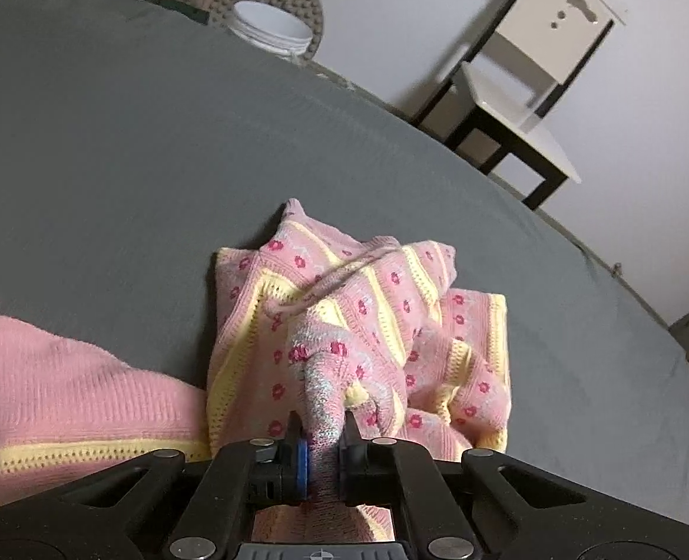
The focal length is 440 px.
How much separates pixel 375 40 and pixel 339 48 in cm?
12.7

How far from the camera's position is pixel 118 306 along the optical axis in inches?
6.81

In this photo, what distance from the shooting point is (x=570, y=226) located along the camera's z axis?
1.773m

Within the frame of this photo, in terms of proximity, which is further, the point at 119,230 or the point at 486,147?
the point at 486,147

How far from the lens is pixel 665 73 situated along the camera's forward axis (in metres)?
1.231

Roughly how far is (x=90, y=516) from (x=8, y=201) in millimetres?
185

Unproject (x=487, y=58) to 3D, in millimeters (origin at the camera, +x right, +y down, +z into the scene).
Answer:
(486, -755, 1289)

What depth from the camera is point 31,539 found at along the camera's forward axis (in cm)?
5.0

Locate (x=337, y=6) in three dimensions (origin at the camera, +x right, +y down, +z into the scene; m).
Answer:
(-0.013, -0.926, 1.266)

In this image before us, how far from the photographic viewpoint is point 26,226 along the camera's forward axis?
0.169 metres

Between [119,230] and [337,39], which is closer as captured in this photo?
[119,230]

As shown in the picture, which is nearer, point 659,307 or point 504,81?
point 504,81

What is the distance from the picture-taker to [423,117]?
4.712 ft

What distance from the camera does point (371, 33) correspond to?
1.327 metres

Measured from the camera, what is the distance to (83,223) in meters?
0.187

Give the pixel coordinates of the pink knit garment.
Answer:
(364, 332)

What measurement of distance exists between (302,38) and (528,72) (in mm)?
772

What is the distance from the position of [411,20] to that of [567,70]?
0.562 meters
